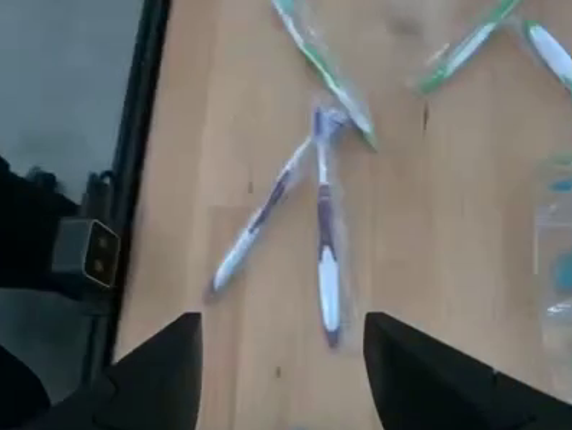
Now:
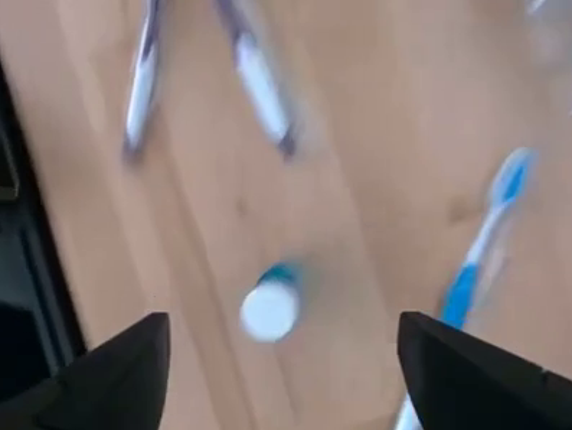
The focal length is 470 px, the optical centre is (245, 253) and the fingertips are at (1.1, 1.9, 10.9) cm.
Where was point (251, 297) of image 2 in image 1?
out of view
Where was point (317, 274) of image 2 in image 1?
out of view
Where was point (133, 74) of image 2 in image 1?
[237, 238]
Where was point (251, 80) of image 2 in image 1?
[321, 279]
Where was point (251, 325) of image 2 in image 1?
out of view
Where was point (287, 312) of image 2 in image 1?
out of view
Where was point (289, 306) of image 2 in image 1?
out of view
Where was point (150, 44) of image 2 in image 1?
[258, 224]
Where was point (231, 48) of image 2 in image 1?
[317, 252]
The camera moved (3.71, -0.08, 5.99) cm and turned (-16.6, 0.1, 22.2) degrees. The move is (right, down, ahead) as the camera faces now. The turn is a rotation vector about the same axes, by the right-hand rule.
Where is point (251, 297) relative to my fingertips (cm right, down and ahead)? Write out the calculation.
Match in image 1: out of view, so can't triangulate
Depth: about 19.2 cm
Right of the camera = (x - centre x) * depth / focal length = (251 - 245) * 19.2 / 470 = 0.2 cm
Down from the camera = (y - centre y) * depth / focal length = (297 - 253) * 19.2 / 470 = 1.8 cm
From the fingertips = (right, down, depth) - fingertips = (0.2, 1.8, 19.2) - (1.1, 1.9, 10.9) = (-0.9, -0.1, 8.3) cm
If I closed now, would that point be between the fingertips? no
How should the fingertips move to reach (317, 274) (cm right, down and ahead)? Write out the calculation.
Match in image 1: out of view, so can't triangulate
Depth: about 27.5 cm
Right of the camera = (x - centre x) * depth / focal length = (317 - 245) * 27.5 / 470 = 4.2 cm
Down from the camera = (y - centre y) * depth / focal length = (274 - 253) * 27.5 / 470 = 1.2 cm
From the fingertips = (right, down, depth) - fingertips = (4.2, 1.2, 27.5) - (1.1, 1.9, 10.9) = (3.1, -0.7, 16.6) cm
If I closed now, would that point be between the fingertips? no
